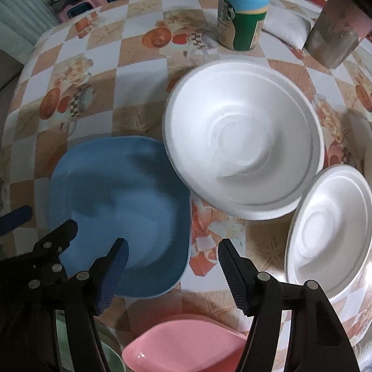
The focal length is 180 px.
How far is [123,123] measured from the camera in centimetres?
16.4

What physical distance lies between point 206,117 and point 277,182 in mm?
83

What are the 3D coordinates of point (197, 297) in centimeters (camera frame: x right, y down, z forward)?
(1.3, 11.0, 15.0)

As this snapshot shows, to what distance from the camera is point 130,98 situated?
16.6 centimetres

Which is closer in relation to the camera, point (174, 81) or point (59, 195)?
point (59, 195)

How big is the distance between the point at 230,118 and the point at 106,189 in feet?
0.438

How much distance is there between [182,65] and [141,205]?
158 millimetres

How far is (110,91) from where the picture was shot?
16.8 centimetres

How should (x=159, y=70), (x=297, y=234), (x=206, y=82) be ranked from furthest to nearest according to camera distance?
(x=159, y=70) → (x=206, y=82) → (x=297, y=234)

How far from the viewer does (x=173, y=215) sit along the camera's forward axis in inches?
5.72

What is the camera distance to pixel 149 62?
6.62 inches

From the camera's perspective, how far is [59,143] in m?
0.168

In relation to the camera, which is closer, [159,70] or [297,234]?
[297,234]

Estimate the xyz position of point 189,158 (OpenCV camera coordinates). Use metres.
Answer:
(0.003, -0.019, 0.124)

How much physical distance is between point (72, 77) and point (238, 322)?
0.373 m

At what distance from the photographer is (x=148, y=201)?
14.9cm

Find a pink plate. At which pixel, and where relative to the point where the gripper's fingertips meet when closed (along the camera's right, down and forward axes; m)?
[185,345], offset (0.013, 0.145, 0.018)

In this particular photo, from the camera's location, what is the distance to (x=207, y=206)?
0.508 feet
